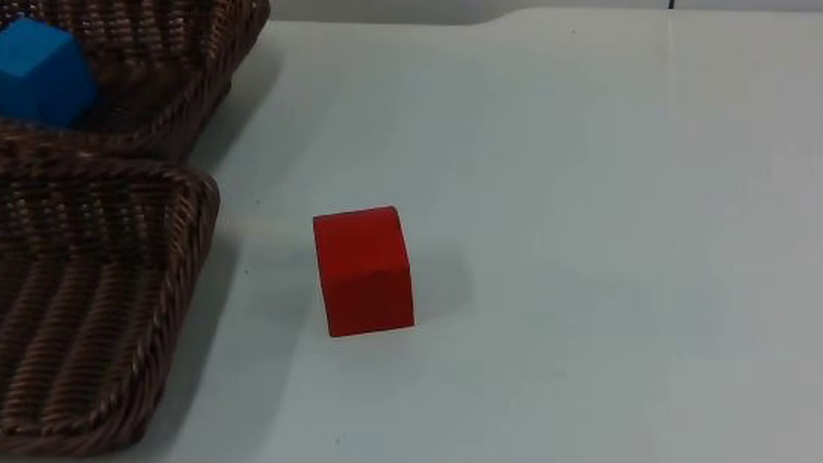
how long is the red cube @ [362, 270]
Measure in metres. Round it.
0.07
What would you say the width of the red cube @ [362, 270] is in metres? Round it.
0.05
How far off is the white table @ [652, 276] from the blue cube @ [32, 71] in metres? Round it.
0.41
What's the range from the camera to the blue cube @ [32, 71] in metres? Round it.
0.59
